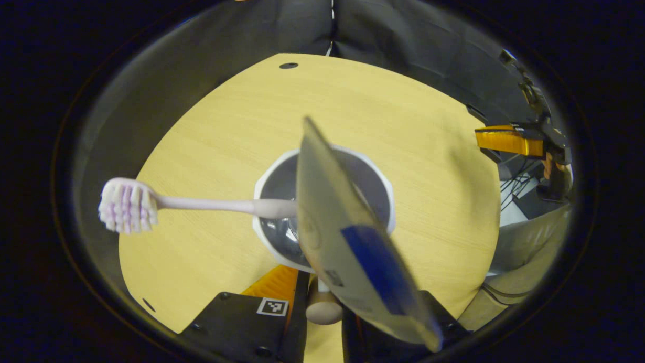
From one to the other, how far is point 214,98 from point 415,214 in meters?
0.53

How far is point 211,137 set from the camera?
265 mm

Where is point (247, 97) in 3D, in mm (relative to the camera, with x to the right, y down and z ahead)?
(-172, -219, 311)

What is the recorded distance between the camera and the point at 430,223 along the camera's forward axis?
18.7cm

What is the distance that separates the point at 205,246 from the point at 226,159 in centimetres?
15.9

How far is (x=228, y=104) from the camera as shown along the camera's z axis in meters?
0.31

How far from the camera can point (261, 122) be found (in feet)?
0.89

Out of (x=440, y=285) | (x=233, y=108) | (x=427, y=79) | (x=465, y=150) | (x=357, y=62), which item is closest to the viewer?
(x=440, y=285)

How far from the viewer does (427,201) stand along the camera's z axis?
198 millimetres

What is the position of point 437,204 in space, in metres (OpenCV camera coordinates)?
(0.163, 0.035, 0.196)

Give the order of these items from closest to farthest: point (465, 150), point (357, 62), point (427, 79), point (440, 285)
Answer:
point (440, 285), point (465, 150), point (357, 62), point (427, 79)

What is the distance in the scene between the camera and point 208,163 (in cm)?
23.8

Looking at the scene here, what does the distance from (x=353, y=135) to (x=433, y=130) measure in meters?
0.17

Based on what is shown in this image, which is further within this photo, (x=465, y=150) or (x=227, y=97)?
(x=227, y=97)

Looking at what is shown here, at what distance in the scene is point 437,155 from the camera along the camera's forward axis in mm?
231

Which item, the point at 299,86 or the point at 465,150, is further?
the point at 299,86

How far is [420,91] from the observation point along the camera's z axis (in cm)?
32.3

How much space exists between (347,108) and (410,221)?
23.4 cm

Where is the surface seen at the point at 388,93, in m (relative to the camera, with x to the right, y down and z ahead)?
(0.145, -0.224, 0.303)

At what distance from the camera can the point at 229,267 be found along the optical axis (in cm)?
16.8

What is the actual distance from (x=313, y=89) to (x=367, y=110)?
5.11 inches

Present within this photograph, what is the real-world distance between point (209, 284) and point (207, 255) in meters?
0.05

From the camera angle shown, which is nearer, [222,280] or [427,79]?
[222,280]
